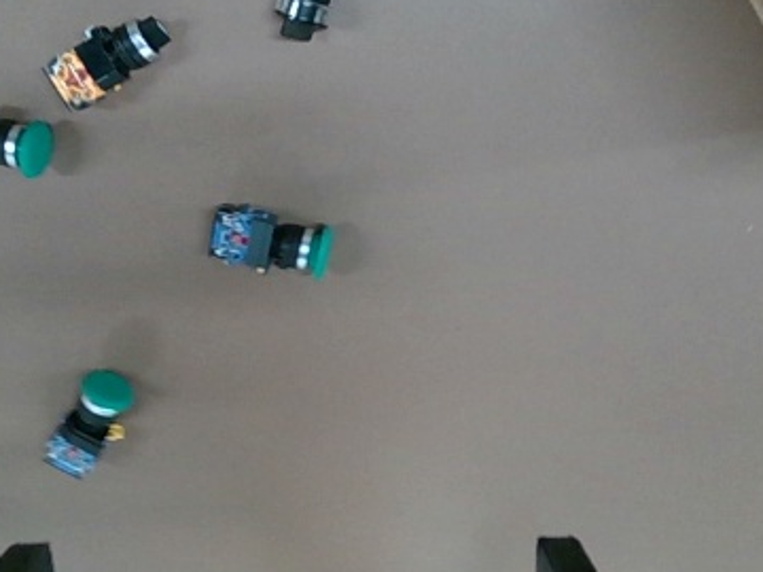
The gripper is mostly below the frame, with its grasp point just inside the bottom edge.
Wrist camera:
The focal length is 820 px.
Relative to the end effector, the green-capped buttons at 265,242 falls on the left.
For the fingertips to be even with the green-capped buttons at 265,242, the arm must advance 15.1 in.
